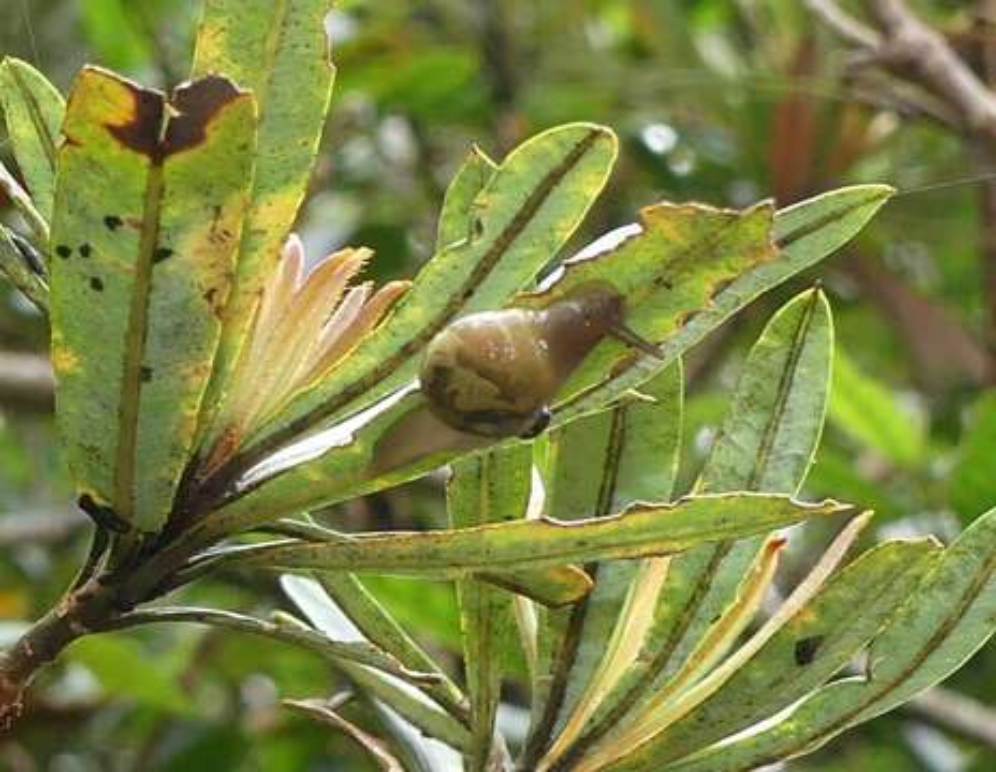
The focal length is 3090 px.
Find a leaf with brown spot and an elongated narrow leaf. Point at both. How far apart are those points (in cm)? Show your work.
Leaf with brown spot: pixel (138, 292), depth ≈ 33.2 cm
Elongated narrow leaf: pixel (438, 442), depth ≈ 33.6 cm
Gap in the image plane ≈ 3.6 cm
Depth gap = 33.6 − 33.2 = 0.4 cm
Distance = √(gap in the image plane² + depth gap²) = √(3.6² + 0.4²) = 3.6 cm
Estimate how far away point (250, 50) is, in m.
0.345
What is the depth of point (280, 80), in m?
0.347
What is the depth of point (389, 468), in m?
0.339
